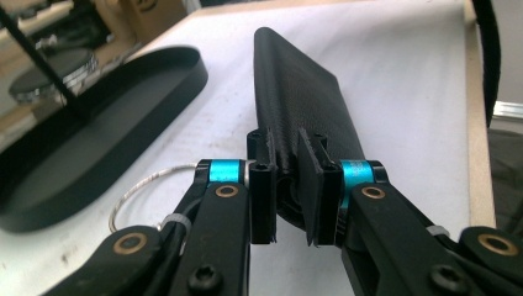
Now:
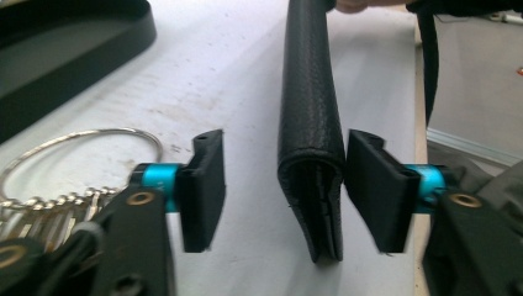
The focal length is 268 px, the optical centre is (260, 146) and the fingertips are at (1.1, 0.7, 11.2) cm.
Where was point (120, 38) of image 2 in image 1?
[182, 85]
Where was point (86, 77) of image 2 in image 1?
[159, 124]
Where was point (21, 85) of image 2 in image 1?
[121, 137]
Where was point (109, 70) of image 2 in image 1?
[175, 115]
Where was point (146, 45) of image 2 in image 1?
[201, 86]
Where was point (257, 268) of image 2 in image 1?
[310, 278]
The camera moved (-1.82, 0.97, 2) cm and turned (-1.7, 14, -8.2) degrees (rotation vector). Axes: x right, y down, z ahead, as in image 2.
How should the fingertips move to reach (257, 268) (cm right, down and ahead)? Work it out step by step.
In image 1: (310, 278)
Lens distortion: small
Corrected for the turn = (310, 278) rotated by (1.7, -14, 8.2) degrees = (226, 268)
Parallax in x = 226 - 257 = -31 px
Pixels from centre = 226 - 260 = -34 px
Depth = (focal length · move right - pixels from centre · move ahead) / parallax = (268 · (-1.82) - (-34) · 2) / (-31) = (-487.76 - (-68)) / (-31) = -419.76 / (-31) = 13.5 cm
Right of the camera = (x - centre x) · depth / focal length = (257 - 260) · 13.5 / 268 = -0.2 cm
Down from the camera = (y - centre y) · depth / focal length = (268 - 146) · 13.5 / 268 = 6.1 cm
Offset = (right, down, depth) - fingertips = (-0.2, 6.1, 13.5) - (1.1, 0.7, 11.2) = (-1.3, 5.4, 2.3) cm
Is that point where the fingertips would close? no
